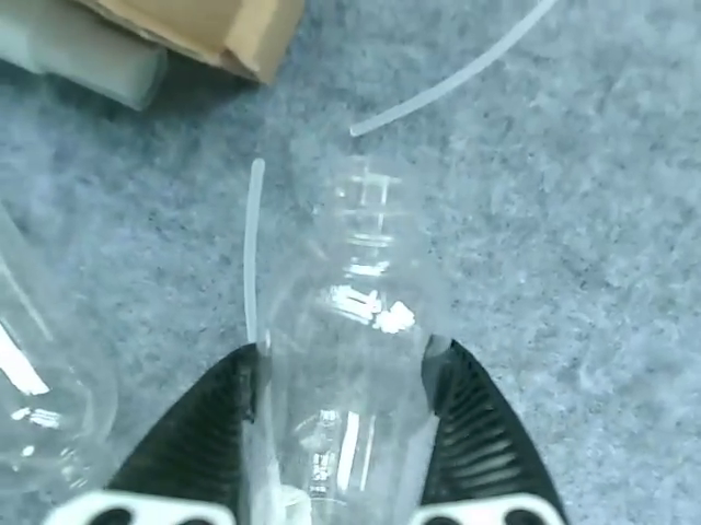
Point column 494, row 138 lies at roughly 140mm from the camera.
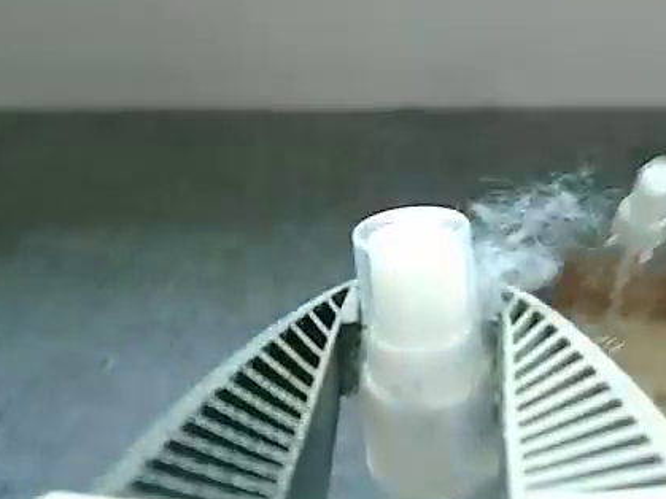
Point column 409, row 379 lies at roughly 122mm from the camera.
